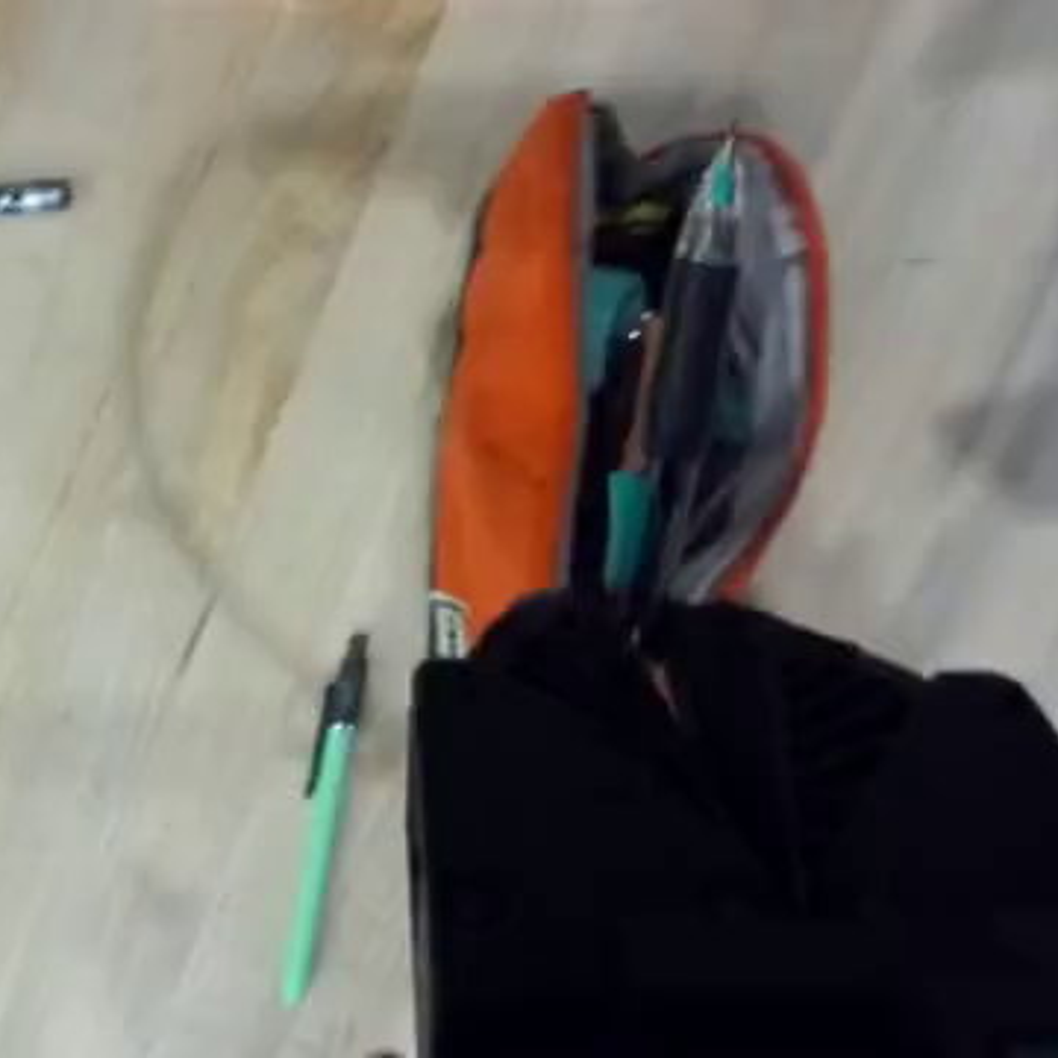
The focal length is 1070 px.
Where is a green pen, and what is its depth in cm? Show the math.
Position in the image: (324, 792)
Edge pixels: (285, 1002), (354, 636)
Size in pixels = √((354 - 285)² + (1002 - 636)²) = 372 px
Physical size ≈ 14.8 cm
Distance = focal length · physical size / size in pixels = 1070 · 14.8 / 372 = 42.6 cm
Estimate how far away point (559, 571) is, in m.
0.290
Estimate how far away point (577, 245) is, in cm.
28.0
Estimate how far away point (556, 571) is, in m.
0.290
